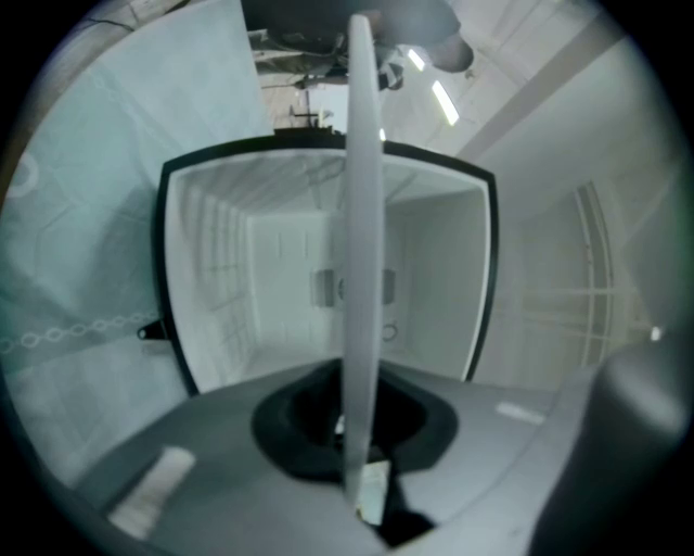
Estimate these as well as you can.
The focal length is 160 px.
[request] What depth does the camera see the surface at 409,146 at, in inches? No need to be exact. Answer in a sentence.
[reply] The z-distance from the camera to the surface at 409,146 is 6 in.
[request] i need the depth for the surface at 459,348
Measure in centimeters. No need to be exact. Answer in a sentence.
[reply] From the lens, the surface at 459,348 is about 22 cm away.
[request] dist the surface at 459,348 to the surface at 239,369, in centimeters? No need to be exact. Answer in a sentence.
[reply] distance from the surface at 459,348 to the surface at 239,369 is roughly 40 cm
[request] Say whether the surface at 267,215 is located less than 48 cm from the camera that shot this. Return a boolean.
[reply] True
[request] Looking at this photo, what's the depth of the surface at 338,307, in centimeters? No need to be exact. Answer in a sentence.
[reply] The surface at 338,307 appears at a camera distance of 37 cm.
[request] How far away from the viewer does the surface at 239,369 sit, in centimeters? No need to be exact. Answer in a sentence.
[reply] The distance from the camera to the surface at 239,369 is 26 cm.
